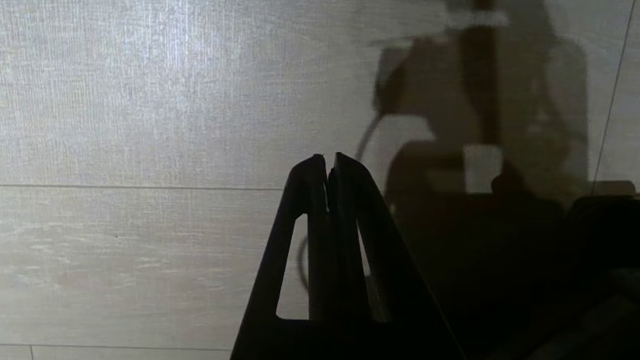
Operator: Compute the depth of the spot at [135, 219] in camera coordinates. (in centimeters) Reply in plain English.
Robot: The z-distance from the camera to the spot at [135, 219] is 52.0 cm.
Operator: The spot at [588, 320] is how far from the spot at [619, 12]? (in centimeters) Reply in plain English.
Robot: Going straight from the spot at [619, 12] to the spot at [588, 320] covers 29.6 cm.
Operator: what is distance of the spot at [73, 196] to the camera
(in centimeters) Reply in plain English.
Robot: From where the picture was taken, the spot at [73, 196] is about 50.9 cm away.
